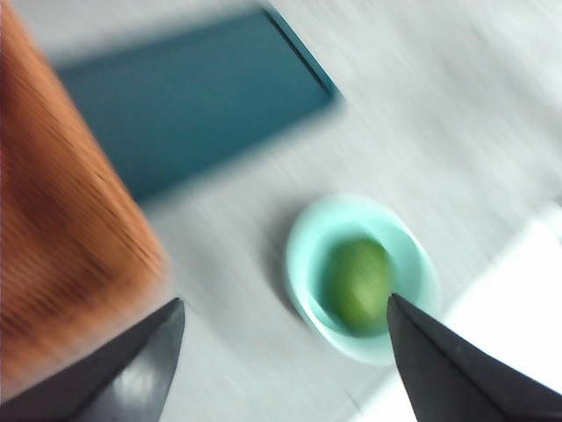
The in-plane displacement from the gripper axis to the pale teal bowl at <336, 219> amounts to 43 millimeters to the right and 60 millimeters down.
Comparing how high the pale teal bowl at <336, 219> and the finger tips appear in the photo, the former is higher.
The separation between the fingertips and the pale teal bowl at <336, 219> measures 236 millimeters.
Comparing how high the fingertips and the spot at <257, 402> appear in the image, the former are higher.
